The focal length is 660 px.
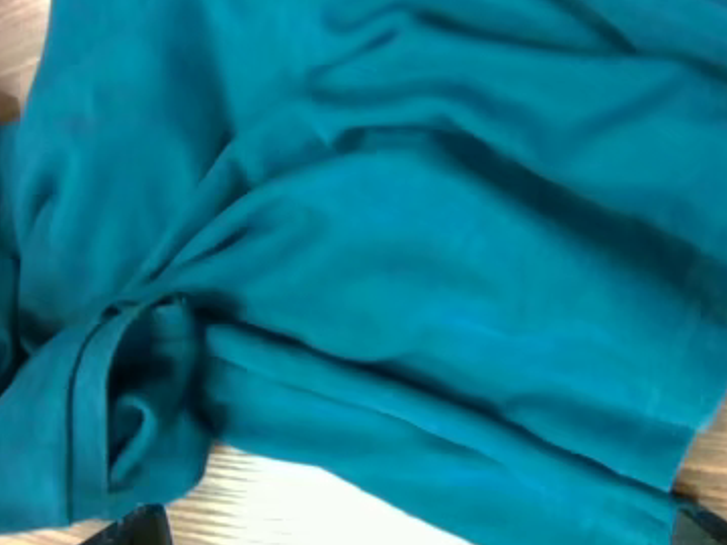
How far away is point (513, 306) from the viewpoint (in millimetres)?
256

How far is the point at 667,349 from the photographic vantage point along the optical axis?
0.212 m

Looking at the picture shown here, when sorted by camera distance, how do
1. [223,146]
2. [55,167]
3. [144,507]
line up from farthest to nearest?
[55,167] → [223,146] → [144,507]

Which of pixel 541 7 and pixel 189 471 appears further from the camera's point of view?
pixel 189 471

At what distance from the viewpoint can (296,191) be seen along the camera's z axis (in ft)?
0.959

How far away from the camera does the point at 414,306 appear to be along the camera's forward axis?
28.6 centimetres

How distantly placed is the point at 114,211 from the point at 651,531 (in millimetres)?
296

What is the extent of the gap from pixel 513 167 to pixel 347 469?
0.178 meters

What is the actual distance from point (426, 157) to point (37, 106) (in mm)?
223

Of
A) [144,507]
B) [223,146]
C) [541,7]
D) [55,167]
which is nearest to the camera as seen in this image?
[144,507]

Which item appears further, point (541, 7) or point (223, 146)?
point (223, 146)

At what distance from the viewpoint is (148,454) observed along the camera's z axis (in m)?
0.338

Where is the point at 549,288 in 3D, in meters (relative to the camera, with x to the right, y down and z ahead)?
(0.069, 0.006, 0.237)

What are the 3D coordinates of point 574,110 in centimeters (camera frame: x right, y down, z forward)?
(7.7, -5.9, 23.3)

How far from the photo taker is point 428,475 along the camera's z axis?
1.035 ft

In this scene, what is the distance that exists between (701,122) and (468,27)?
93 millimetres

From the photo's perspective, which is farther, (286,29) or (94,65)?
(94,65)

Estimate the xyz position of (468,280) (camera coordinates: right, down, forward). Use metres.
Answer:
(0.043, 0.003, 0.264)

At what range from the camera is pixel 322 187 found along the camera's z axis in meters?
0.285

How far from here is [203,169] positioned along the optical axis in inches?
12.75

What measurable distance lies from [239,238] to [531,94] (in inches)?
6.01

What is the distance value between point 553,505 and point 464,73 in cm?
19.3

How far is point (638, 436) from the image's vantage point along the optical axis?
259mm
